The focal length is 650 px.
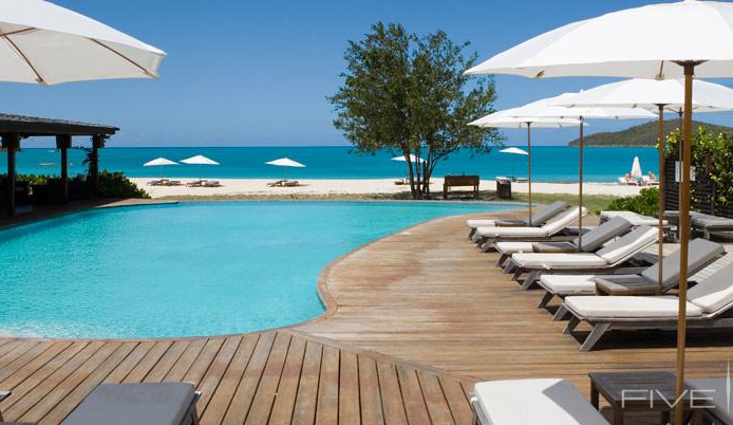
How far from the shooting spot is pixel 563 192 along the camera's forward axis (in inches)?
1156

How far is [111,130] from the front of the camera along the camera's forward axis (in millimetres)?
20818

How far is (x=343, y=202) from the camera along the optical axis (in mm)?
21513

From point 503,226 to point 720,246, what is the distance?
200 inches

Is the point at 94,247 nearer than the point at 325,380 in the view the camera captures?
No

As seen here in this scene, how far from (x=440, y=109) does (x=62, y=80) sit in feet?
63.2

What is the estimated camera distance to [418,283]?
797 cm

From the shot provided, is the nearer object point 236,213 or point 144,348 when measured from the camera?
point 144,348

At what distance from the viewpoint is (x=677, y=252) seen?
729 centimetres

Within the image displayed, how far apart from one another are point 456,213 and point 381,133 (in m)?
5.07

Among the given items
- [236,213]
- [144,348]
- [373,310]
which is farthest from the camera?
[236,213]

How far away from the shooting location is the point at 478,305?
684 centimetres

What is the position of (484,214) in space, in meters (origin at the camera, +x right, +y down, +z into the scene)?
(2.98, 0.04, 16.51)

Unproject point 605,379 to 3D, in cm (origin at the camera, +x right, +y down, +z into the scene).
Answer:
(135, 93, 369)

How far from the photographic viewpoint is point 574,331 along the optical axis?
583cm

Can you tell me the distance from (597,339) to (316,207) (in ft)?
52.5

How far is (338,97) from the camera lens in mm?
23373

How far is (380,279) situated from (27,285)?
5408 mm

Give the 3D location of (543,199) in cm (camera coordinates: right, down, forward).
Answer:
(644, -48, 2370)

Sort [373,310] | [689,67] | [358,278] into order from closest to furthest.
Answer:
[689,67] < [373,310] < [358,278]

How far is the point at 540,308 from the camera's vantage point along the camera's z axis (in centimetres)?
660

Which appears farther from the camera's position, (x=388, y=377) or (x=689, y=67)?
(x=388, y=377)

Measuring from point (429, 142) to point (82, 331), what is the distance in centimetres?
1700
